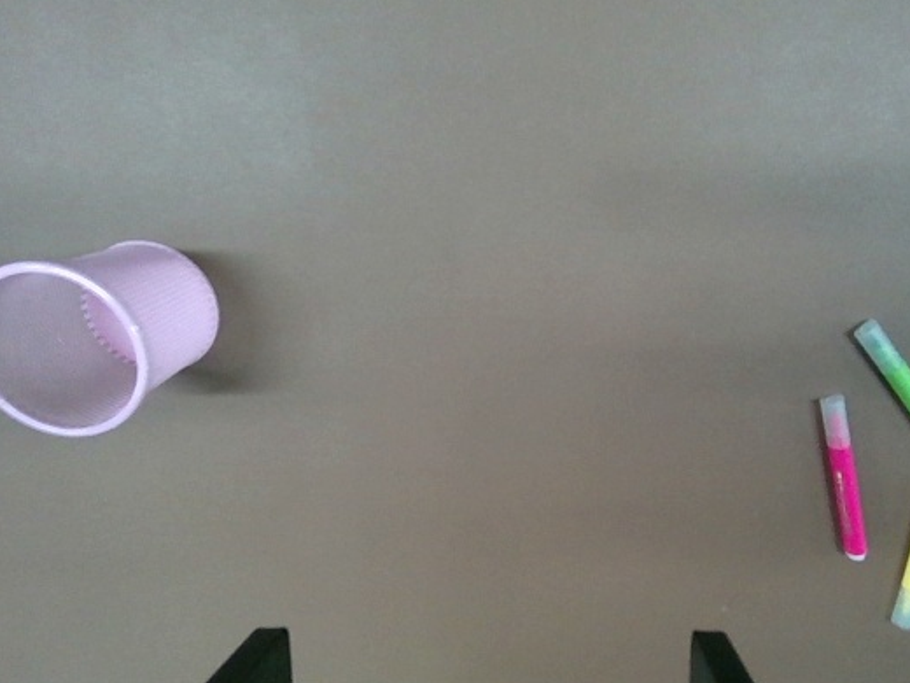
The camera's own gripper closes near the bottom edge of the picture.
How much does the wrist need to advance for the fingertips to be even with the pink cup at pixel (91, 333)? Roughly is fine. 0.26m
